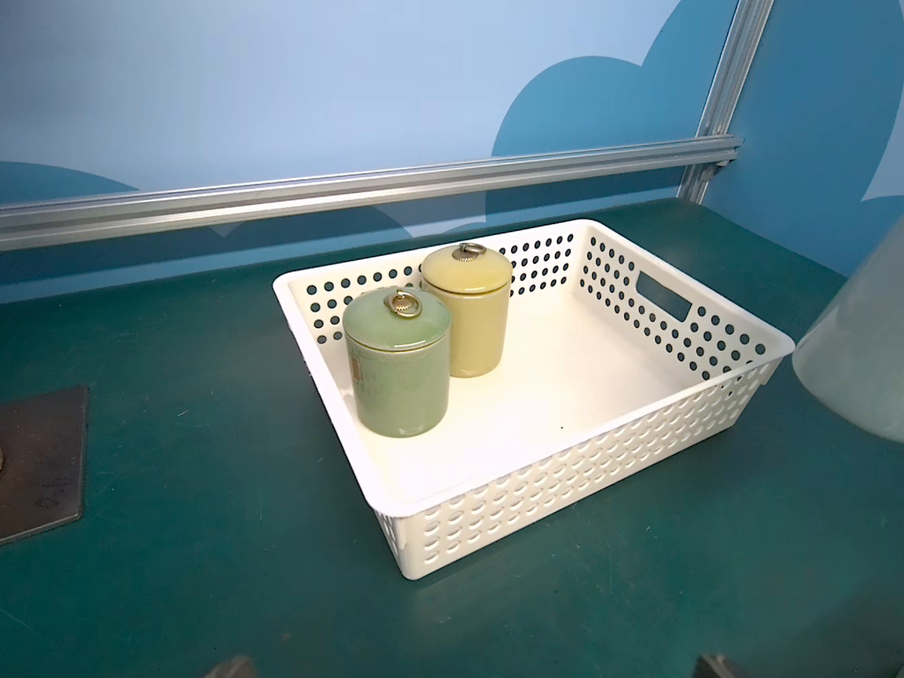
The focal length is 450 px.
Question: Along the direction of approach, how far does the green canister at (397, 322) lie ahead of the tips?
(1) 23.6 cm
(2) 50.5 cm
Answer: 1

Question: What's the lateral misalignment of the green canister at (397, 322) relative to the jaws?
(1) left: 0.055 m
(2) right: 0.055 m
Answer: 1

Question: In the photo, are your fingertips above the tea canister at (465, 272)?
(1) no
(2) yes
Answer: 1

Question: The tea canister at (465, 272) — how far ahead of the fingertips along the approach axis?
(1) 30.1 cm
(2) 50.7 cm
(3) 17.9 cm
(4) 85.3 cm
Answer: 1

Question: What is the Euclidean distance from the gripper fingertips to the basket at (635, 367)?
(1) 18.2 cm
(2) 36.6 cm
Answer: 2

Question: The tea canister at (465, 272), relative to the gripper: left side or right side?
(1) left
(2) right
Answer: 1

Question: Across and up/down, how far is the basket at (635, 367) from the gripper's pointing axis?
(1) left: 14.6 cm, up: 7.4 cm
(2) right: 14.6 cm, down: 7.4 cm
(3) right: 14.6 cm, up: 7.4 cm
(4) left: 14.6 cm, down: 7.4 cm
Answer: 2

